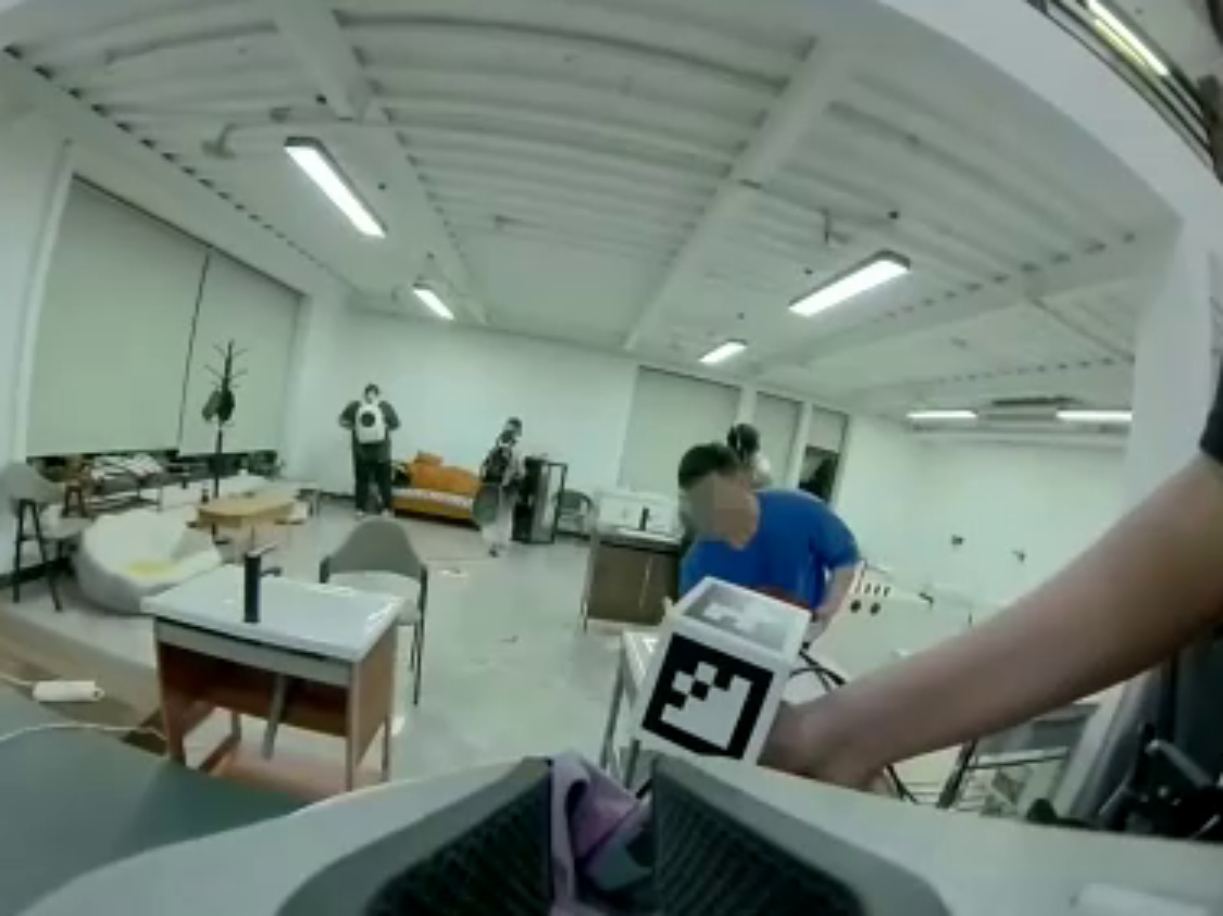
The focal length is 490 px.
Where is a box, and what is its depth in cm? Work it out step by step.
Position in the image: (725, 656)
Edge pixels: (657, 654), (781, 696)
Apparent size = √((781 − 657)² + (696 − 654)²) = 131 px
Actual size ≈ 6.1 cm
Distance from the camera = focal length × actual size / apparent size = 490 × 6.1 / 131 = 22.8 cm
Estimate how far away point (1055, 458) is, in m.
3.986
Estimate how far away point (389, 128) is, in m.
2.100
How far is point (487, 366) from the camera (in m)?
4.827
